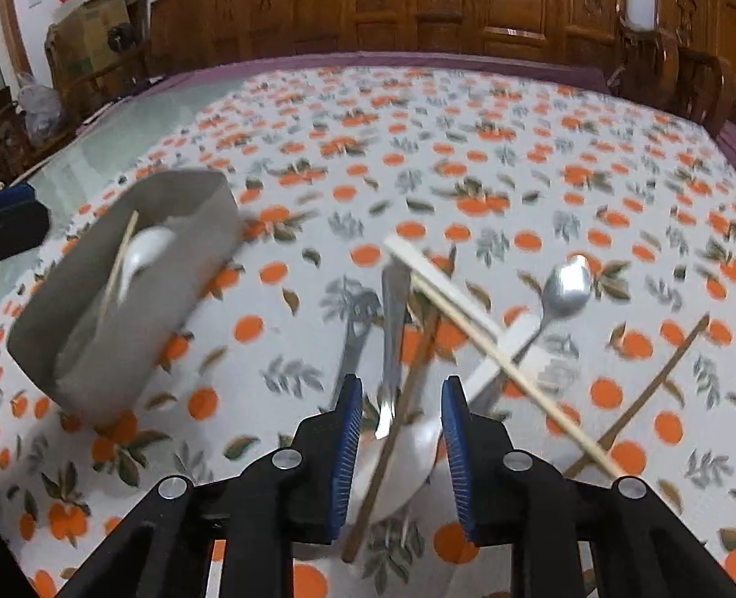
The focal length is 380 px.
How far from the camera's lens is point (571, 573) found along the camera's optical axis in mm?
42

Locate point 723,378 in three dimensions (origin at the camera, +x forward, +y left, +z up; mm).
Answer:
(159, -226, -53)

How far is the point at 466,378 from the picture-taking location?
196 mm

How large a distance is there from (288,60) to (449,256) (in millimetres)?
1282

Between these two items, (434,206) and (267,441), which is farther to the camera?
(434,206)

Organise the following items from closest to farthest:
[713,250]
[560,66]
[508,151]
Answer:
[713,250], [508,151], [560,66]

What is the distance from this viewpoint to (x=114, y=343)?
0.190m

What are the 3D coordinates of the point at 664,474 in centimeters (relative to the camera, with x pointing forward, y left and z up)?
(13.7, -15.1, -9.3)

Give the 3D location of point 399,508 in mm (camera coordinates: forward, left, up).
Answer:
(156, -13, -97)

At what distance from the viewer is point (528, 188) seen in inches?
11.82

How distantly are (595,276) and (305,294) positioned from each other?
200mm

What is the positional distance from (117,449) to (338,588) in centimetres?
15.6

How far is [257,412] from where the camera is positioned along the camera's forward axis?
19.7cm

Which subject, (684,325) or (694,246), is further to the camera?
(694,246)

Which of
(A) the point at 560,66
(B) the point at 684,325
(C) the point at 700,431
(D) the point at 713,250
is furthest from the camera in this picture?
(A) the point at 560,66

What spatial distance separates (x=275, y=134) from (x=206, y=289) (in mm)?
258

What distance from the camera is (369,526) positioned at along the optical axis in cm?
15.2

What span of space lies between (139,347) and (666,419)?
1.043 feet

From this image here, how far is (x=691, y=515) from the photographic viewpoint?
0.117 metres

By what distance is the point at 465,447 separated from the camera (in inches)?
3.26

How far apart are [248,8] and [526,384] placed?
5.554ft

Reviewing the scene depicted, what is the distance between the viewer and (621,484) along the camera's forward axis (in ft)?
0.195

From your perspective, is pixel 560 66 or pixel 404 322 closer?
pixel 404 322
